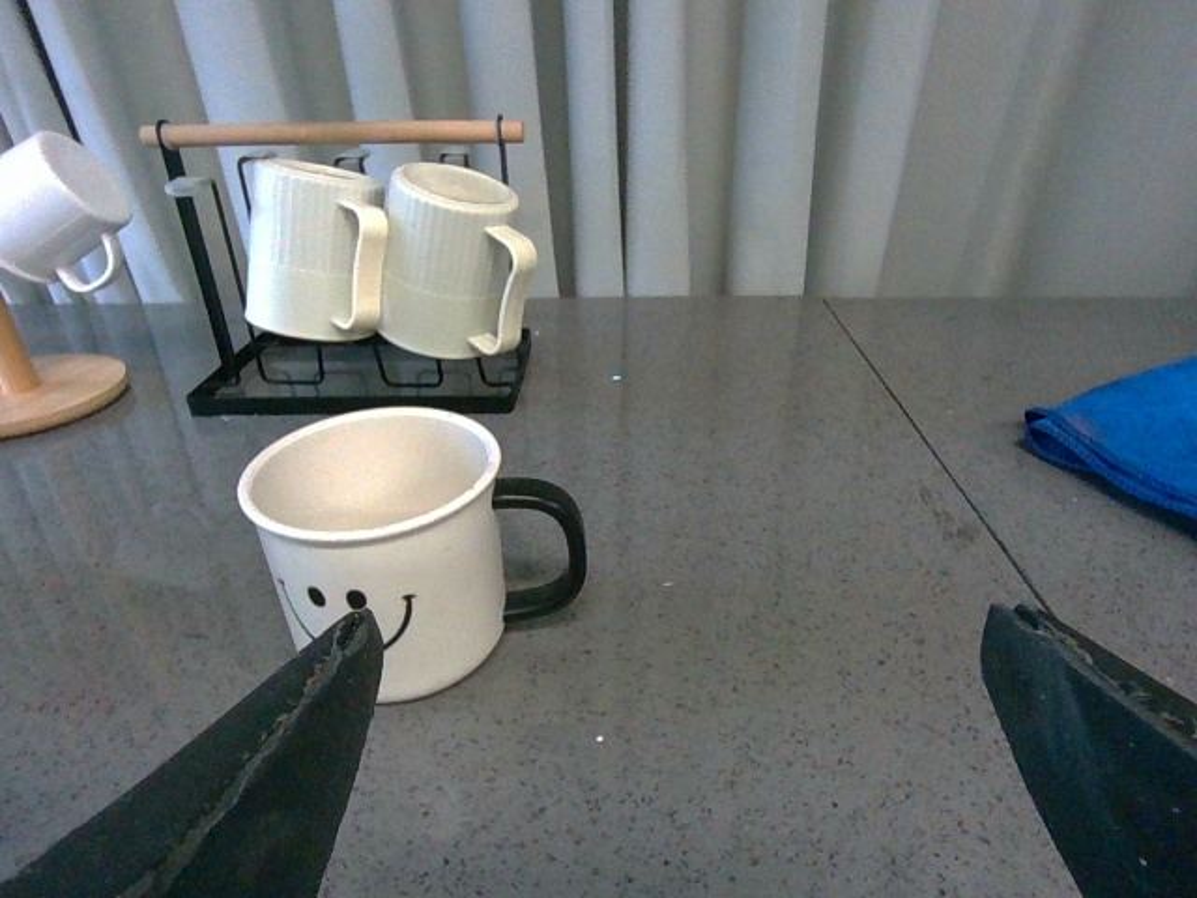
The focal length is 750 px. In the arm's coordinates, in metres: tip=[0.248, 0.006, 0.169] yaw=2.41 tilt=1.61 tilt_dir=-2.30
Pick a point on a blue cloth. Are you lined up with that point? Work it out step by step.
Blue cloth: pixel (1123, 440)
Where the gripper would land if lowered vertically: below the image
Gap right in the image ≈ 0.291 m
Gap up in the image ≈ 0.307 m
Image right, in the arm's axes = (cos(yaw), sin(yaw)) = (cos(2.41), sin(2.41)) = (-0.744, 0.668)
Image up, in the arm's axes = (-sin(yaw), cos(yaw)) = (-0.668, -0.744)
Move = gap right × image right + gap up × image up = 0.291 × (-0.744, 0.668) + 0.307 × (-0.668, -0.744) = (-0.422, -0.034) m
New position = tip + move = (0.248, 0.006) + (-0.422, -0.034) = (-0.174, -0.028) m
Distance to move = √((-0.422)² + (-0.034)²) = 0.423 m
Lined up (within 0.02 m)? 0.423 ≥ 0.02, so no
